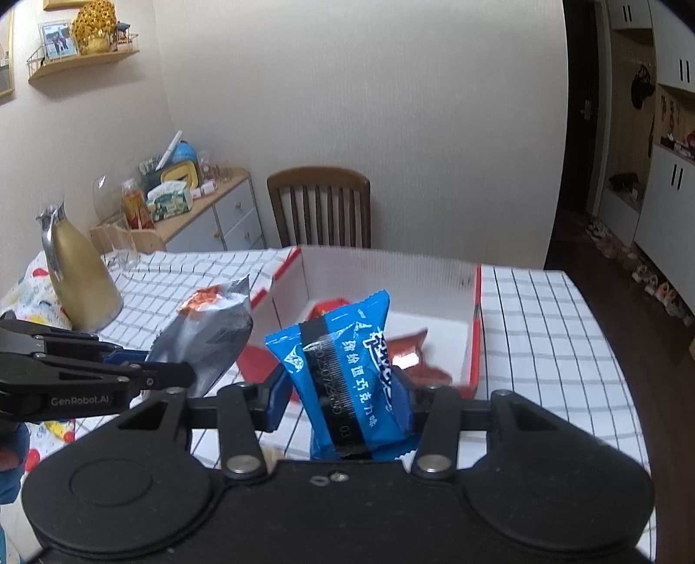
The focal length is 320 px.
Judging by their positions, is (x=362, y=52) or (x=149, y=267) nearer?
(x=149, y=267)

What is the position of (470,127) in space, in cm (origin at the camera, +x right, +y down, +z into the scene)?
(46.8, -60.6, 98.3)

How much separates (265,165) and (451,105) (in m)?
0.761

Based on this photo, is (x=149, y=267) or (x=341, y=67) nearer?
(x=149, y=267)

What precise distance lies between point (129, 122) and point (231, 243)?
25.90 inches

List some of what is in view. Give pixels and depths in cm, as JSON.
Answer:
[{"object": "gold jug", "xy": [81, 282], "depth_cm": 50.1}]

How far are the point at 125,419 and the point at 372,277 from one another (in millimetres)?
439

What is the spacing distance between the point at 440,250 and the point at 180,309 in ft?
4.159

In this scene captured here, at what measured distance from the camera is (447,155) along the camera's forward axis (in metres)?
1.071

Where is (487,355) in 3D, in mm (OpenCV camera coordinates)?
(207, 85, 419)

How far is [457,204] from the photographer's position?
1183 millimetres

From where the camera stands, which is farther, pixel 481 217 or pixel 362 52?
pixel 481 217

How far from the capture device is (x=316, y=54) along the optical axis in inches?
35.82

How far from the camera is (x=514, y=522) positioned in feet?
0.122

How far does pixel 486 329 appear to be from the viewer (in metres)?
0.460

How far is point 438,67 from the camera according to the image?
871 mm

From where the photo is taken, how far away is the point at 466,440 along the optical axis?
0.316m

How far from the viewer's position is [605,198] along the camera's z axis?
202.2 centimetres
